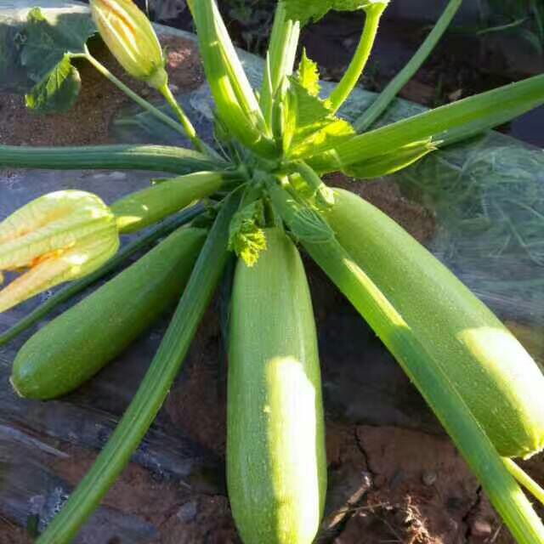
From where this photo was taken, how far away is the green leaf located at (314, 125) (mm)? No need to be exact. 810
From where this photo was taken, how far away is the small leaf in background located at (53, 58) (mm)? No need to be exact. 1101
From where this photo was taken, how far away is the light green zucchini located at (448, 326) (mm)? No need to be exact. 816
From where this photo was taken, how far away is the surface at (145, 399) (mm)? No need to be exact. 812
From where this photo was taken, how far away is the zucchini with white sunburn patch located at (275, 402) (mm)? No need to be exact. 783
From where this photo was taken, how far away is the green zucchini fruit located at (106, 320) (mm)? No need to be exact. 886
